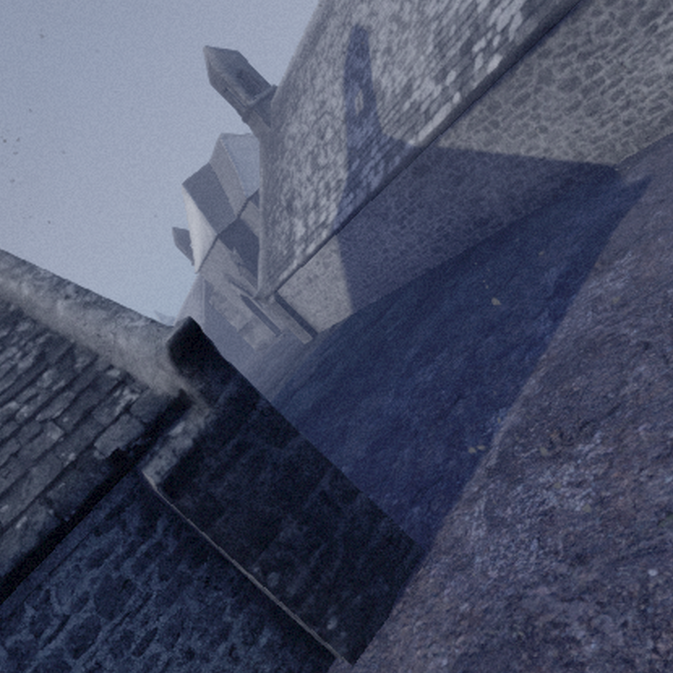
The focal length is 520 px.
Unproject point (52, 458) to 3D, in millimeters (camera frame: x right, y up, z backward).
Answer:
(-2593, -1109, -4623)

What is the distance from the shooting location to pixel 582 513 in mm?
4154

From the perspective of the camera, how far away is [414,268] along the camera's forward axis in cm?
1615

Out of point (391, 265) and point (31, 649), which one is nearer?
point (31, 649)

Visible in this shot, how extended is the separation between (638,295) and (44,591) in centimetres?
659

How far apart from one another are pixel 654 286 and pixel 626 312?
0.41m

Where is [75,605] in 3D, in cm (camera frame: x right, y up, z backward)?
(-219, -226, -425)

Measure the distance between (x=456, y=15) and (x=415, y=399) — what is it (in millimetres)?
8484

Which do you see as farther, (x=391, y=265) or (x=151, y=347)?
(x=391, y=265)

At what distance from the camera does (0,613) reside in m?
4.06

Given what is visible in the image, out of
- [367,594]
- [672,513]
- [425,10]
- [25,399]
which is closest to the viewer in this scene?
[672,513]

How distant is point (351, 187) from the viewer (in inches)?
626

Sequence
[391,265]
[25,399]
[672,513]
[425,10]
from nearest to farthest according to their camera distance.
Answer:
1. [672,513]
2. [25,399]
3. [425,10]
4. [391,265]

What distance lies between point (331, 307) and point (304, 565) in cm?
1681

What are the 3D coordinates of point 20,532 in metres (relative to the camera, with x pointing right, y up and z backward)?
(-2.60, -1.61, -4.15)

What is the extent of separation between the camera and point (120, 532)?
177 inches

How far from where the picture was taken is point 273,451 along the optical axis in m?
4.83

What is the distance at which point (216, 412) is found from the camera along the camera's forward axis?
468 cm

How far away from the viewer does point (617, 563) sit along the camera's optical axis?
360cm

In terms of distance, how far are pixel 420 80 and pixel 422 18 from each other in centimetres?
149

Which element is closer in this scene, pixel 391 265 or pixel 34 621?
pixel 34 621

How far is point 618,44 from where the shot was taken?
8.75 meters

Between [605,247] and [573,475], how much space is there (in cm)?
435
